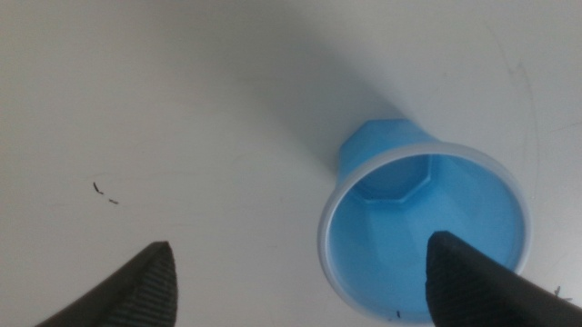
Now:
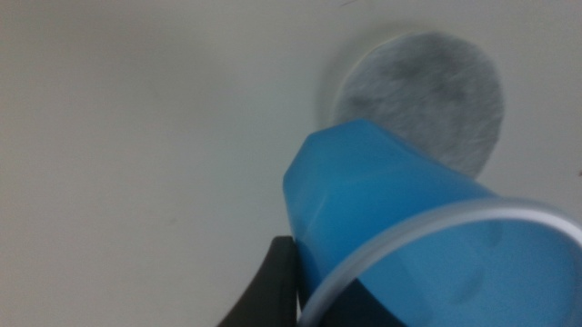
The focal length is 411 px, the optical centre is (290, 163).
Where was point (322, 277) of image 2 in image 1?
on the gripper
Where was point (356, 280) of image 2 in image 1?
on the gripper
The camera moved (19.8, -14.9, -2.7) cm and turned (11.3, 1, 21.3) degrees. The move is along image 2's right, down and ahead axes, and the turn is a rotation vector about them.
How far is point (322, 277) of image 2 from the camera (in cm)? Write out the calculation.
In image 1: it moves with the camera, so can't triangulate
Depth by eye: about 10.0 cm
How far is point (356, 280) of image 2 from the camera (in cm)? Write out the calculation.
In image 1: it moves with the camera, so can't triangulate
Depth by eye: about 9.0 cm
